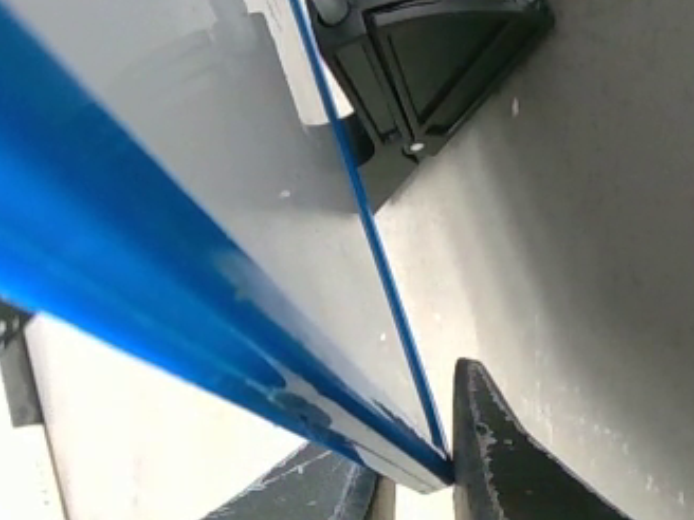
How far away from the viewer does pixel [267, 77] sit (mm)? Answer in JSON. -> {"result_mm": 117}
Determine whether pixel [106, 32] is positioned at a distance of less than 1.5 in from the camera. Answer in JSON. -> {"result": false}
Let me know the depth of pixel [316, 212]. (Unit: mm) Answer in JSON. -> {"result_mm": 113}
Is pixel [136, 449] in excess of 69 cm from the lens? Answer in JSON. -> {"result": false}
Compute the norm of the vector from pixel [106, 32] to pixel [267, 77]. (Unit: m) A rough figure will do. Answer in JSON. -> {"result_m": 0.05}
